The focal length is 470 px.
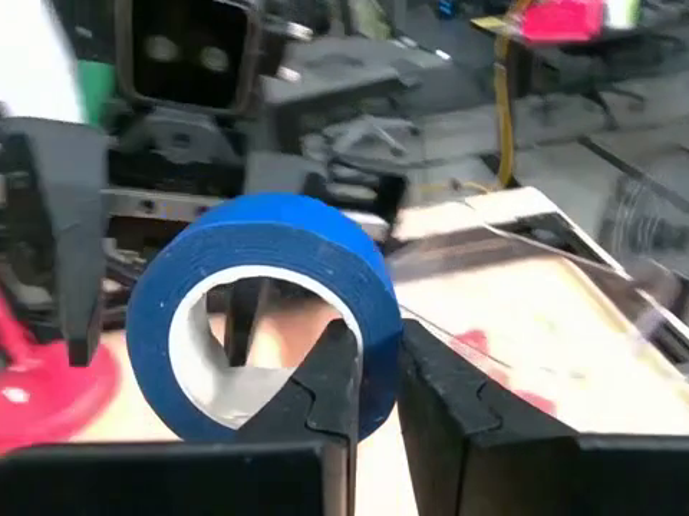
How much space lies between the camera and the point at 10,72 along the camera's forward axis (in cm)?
277.5

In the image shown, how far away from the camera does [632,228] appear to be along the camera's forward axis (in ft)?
4.936

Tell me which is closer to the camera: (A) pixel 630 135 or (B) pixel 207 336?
(B) pixel 207 336

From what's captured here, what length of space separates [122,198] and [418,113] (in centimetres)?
385.0

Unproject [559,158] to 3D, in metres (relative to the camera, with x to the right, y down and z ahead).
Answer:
(1.315, -0.612, 2.892)

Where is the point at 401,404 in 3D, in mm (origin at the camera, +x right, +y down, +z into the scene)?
(11, 29, 91)

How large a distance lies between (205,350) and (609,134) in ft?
11.936

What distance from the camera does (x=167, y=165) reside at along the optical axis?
176mm

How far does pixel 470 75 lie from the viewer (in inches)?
144.15

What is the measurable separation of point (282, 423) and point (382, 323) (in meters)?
0.038

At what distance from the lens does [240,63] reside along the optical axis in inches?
6.98

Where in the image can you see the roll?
(263, 307)

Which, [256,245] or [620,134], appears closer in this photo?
[256,245]

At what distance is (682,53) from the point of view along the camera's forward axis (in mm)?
3829

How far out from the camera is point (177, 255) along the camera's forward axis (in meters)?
0.092

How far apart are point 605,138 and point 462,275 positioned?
3039 mm

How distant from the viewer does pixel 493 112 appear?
371.2cm
